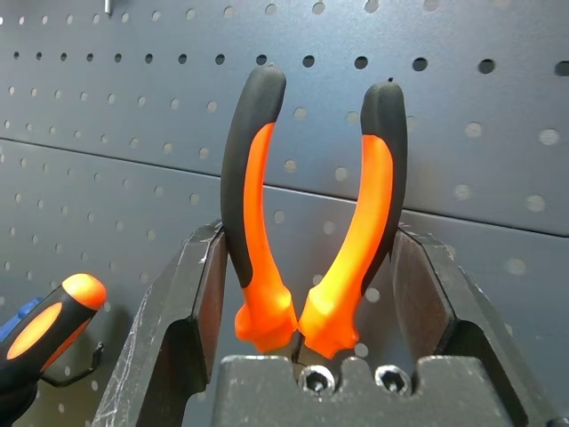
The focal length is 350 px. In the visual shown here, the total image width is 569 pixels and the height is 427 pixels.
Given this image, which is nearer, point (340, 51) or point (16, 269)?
point (340, 51)

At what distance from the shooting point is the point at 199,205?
0.645 feet

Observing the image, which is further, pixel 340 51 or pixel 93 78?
pixel 93 78

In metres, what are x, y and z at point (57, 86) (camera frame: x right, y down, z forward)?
(-0.164, -0.092, 0.257)

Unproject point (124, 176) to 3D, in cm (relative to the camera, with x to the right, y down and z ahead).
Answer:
(-9.8, -2.2, 22.2)

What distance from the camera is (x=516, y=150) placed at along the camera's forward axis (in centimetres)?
13.7

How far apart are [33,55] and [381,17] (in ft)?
0.87

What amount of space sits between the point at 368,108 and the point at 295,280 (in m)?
0.09

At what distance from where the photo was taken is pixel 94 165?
0.23m

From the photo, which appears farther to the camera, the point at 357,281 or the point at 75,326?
the point at 75,326

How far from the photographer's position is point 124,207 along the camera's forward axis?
220 mm

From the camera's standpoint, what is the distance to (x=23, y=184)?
0.870 ft

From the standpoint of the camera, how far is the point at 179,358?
85 millimetres

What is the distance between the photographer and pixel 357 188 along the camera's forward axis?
16.3 cm

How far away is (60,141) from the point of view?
251 mm

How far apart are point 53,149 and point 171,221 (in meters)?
0.12

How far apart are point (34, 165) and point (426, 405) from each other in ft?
0.97

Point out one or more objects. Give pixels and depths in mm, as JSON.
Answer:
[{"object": "orange-and-black pliers", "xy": [258, 223], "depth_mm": 121}]
